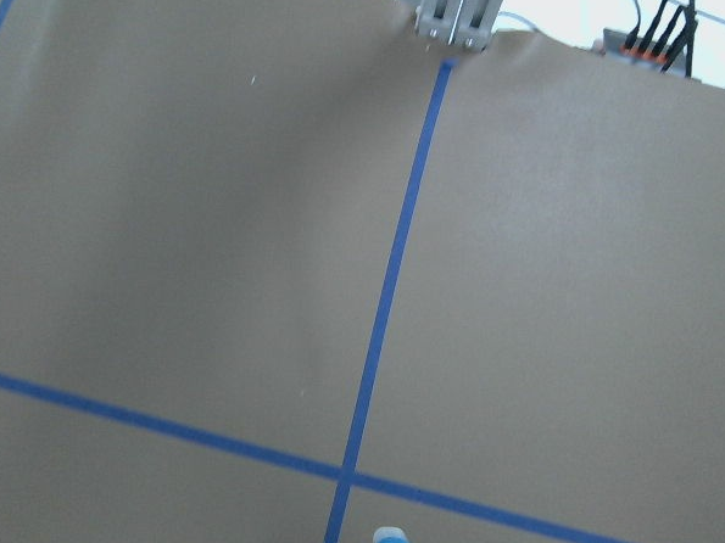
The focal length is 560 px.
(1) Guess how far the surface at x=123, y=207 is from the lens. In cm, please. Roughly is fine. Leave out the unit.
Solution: 50
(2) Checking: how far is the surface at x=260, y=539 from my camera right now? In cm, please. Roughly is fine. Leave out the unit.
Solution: 39
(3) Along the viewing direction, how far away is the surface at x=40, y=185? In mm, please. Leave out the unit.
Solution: 506
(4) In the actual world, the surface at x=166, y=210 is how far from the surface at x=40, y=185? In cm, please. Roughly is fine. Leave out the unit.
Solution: 12
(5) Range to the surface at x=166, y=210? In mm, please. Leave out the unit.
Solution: 497
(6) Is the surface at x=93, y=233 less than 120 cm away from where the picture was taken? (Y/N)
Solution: Y.
